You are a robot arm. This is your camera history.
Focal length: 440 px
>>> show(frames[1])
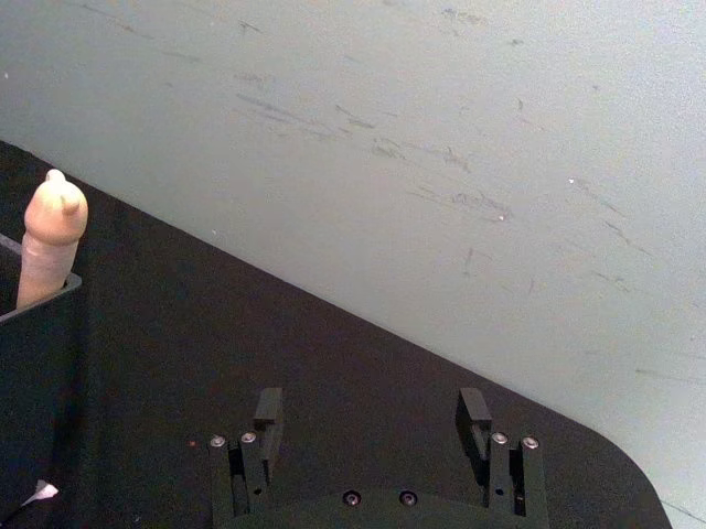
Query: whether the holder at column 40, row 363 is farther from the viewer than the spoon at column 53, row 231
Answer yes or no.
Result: Yes.
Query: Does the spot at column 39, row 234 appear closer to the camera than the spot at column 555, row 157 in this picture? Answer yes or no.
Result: Yes.
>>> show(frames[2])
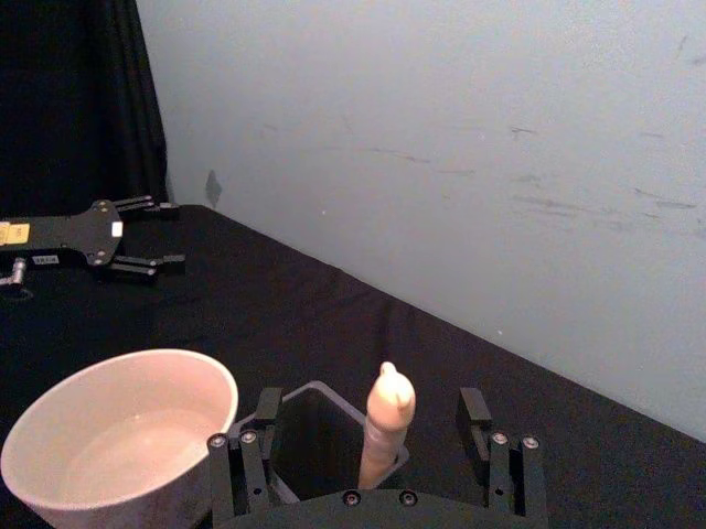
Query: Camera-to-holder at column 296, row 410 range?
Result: About 217 millimetres.
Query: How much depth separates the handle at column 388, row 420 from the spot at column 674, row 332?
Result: About 185 millimetres.
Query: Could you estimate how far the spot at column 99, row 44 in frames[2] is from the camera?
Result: About 847 millimetres.
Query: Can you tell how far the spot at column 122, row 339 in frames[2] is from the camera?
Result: About 478 millimetres.
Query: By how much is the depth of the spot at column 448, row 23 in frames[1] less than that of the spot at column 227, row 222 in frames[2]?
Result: 467 millimetres.
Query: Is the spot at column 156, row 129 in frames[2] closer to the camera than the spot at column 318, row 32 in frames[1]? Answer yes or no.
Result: No.
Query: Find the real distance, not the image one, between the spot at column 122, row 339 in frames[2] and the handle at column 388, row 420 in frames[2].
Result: About 419 millimetres.
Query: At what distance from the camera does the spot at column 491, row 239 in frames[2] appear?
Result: About 436 millimetres.
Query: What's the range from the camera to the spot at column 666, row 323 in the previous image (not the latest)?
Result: About 375 millimetres.
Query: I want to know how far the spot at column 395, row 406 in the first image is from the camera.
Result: About 361 millimetres.
